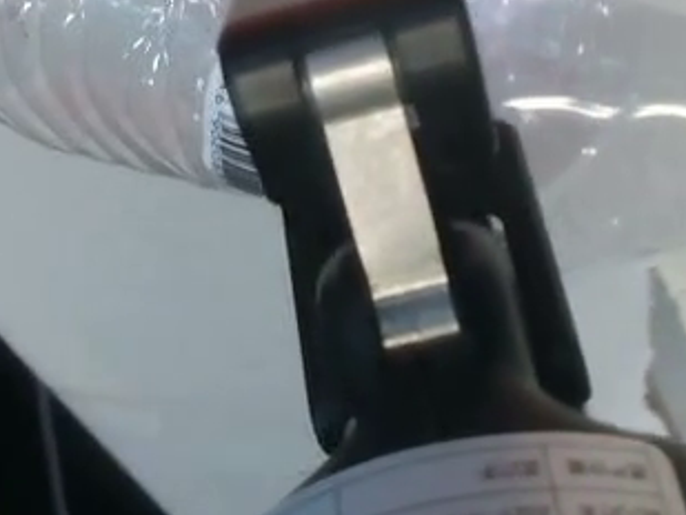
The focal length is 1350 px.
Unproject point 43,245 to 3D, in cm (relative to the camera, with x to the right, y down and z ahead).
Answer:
(-15.9, -0.6, 70.6)

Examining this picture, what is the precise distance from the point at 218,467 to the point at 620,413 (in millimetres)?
255

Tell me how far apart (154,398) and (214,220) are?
0.174 meters

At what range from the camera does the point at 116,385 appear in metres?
0.797

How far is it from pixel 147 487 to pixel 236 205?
0.297 meters

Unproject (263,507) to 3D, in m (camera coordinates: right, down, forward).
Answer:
(-0.052, 0.162, 0.875)

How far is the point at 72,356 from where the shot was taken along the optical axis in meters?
0.780

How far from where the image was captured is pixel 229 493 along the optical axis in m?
0.870

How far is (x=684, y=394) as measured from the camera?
2.353ft

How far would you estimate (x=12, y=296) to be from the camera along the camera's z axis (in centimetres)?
74.5

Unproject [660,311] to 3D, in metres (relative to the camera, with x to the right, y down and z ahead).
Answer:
(0.152, 0.026, 0.667)

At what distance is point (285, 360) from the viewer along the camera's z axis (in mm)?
748

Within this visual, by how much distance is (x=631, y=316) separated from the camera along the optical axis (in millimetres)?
674

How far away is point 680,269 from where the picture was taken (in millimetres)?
644

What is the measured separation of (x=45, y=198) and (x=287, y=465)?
24.9cm

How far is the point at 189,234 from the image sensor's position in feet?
2.232

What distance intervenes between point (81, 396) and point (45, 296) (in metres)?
0.096
